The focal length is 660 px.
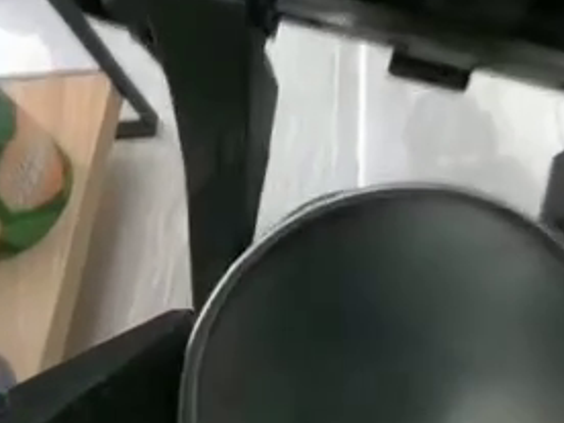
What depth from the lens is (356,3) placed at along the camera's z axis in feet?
0.455

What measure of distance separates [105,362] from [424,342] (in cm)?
4.6

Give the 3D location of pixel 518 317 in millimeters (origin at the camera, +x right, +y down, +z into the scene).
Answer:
(37, 17, 99)

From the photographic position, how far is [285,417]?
0.327 feet

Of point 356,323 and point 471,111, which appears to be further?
point 471,111

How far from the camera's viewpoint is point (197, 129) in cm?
13.4

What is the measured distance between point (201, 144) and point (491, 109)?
0.713 ft

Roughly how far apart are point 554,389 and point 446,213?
32 mm

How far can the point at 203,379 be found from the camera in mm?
100

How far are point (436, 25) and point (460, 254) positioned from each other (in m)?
0.059

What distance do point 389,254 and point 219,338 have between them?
0.029 meters

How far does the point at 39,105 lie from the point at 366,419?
10.61 inches

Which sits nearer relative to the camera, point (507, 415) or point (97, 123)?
point (507, 415)

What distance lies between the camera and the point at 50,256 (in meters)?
0.284

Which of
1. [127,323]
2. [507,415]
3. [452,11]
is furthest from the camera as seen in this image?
[127,323]

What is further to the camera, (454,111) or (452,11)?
(454,111)

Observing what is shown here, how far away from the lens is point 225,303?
0.336ft

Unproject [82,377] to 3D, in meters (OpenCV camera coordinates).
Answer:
(-0.023, 0.020, 0.082)

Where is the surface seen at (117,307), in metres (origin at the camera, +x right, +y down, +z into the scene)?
(-0.074, 0.044, 0.317)

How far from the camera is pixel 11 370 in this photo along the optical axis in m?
0.262

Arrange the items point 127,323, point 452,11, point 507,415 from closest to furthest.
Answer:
point 507,415 < point 452,11 < point 127,323

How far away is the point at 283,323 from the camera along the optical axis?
102 mm

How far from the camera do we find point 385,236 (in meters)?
0.102
